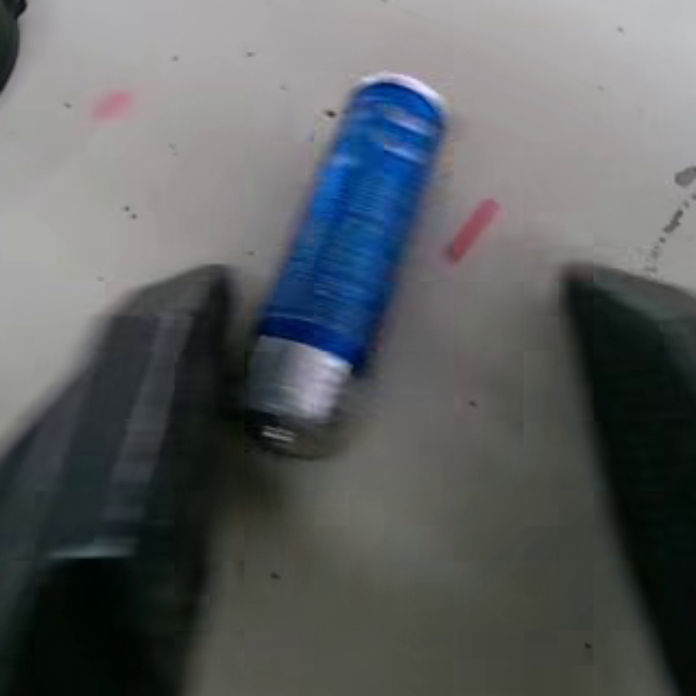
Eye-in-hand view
the battery at <348, 249> measured width: 1.3 cm
the battery at <348, 249> depth (from camera): 9.9 cm
